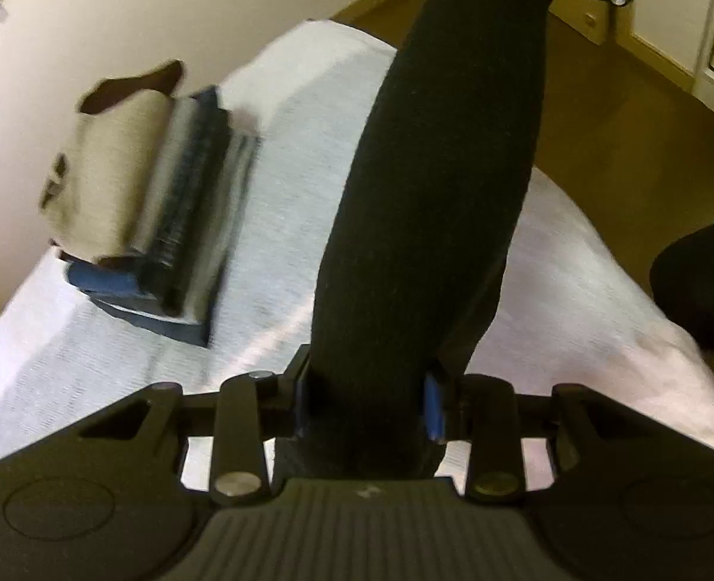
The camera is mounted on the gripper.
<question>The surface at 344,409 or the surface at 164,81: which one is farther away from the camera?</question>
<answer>The surface at 164,81.</answer>
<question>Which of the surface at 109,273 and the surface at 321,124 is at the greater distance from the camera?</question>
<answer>The surface at 321,124.</answer>
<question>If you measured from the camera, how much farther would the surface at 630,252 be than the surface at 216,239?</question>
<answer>Approximately 0.397 m.</answer>
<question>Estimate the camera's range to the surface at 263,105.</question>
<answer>Approximately 0.649 m.</answer>
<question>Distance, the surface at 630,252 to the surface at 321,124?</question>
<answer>Approximately 0.849 m.</answer>
